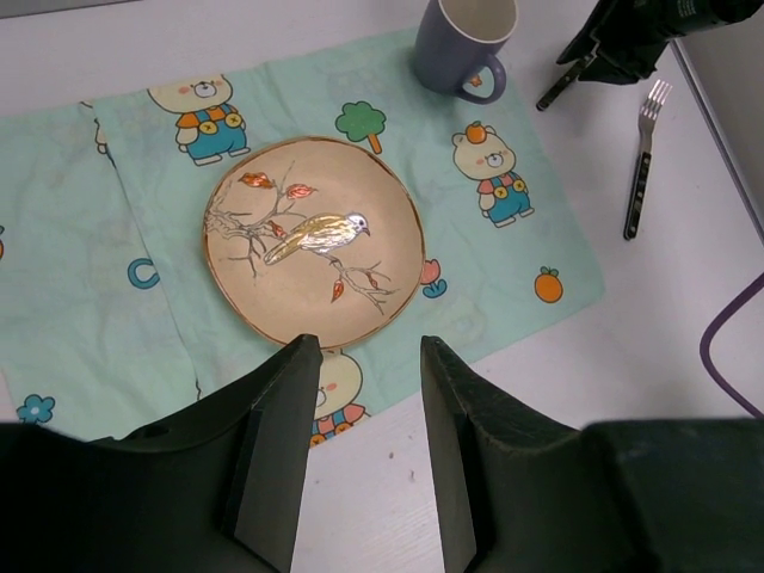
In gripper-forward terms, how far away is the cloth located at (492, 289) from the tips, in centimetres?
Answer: Approx. 22.8 centimetres.
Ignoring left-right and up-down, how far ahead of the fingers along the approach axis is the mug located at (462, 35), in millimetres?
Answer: Close to 356 millimetres.
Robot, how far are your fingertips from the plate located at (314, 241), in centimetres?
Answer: That's about 30.2 centimetres.
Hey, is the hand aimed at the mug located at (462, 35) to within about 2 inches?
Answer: no
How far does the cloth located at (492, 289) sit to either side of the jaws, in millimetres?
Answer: It's 118 millimetres right.
